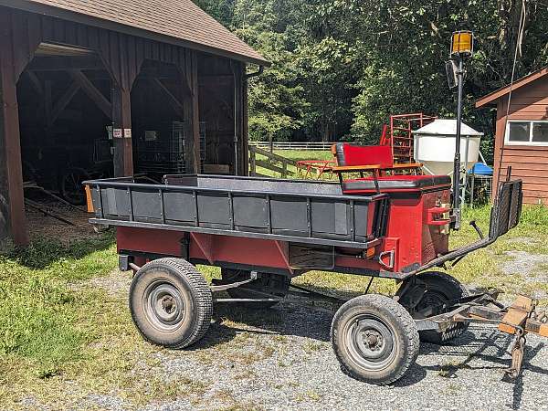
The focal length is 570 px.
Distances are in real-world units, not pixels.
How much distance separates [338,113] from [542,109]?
38933mm

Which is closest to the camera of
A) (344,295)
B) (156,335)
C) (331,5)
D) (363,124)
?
(156,335)

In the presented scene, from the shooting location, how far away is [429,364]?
16.7 feet

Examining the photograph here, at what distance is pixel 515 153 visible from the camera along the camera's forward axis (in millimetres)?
14906

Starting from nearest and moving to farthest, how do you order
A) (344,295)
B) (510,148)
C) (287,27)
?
(344,295) → (510,148) → (287,27)

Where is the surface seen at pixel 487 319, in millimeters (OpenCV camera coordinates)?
(1748, 932, 4699)

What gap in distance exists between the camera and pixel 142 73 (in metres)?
15.5

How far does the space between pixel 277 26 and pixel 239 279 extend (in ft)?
188

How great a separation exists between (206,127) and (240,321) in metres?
11.6

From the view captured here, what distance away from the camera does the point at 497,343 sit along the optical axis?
563cm

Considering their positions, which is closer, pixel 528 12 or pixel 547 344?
pixel 547 344

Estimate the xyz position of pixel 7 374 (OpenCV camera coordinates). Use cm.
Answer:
(-224, 142, 482)

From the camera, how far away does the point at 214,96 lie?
54.5ft

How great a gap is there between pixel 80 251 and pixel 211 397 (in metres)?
5.61

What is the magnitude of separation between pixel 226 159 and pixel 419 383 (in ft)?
42.2

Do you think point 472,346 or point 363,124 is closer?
point 472,346

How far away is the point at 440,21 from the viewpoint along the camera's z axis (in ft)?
62.8

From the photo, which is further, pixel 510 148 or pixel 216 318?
pixel 510 148

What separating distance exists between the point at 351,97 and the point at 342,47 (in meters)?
30.0

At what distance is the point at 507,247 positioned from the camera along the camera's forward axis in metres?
10.3

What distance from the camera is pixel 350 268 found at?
5016 mm

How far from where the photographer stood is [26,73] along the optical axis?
1529 cm

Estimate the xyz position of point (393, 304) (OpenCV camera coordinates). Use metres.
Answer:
(0.96, 0.80, 4.61)
